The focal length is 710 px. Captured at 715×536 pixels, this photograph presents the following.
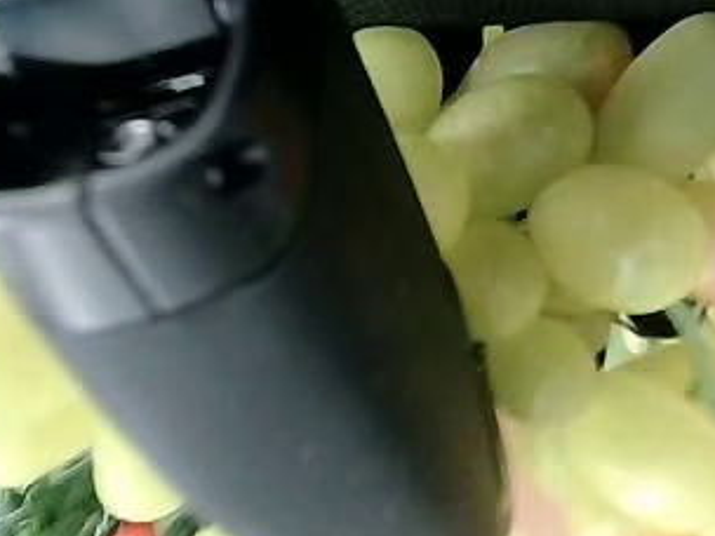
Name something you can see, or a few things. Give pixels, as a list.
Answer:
- held grapes [612, 226]

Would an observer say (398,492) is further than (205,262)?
Yes

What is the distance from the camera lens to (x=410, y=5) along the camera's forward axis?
0.308 feet

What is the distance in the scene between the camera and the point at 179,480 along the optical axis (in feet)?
0.249

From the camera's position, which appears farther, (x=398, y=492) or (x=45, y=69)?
(x=398, y=492)

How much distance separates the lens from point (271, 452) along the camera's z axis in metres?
0.073

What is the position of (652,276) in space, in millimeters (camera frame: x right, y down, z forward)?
(39, 1, 90)

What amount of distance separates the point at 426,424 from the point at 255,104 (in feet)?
0.129

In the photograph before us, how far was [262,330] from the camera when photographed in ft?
0.208

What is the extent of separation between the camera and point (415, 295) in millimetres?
70

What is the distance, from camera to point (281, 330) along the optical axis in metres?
0.064

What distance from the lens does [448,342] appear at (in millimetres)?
76

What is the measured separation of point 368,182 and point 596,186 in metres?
0.043

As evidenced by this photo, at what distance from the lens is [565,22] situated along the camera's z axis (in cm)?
10.0

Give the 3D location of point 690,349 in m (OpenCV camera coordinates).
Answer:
(0.063, 0.015, 0.129)

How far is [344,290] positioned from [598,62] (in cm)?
6.3

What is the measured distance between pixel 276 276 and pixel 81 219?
0.015m
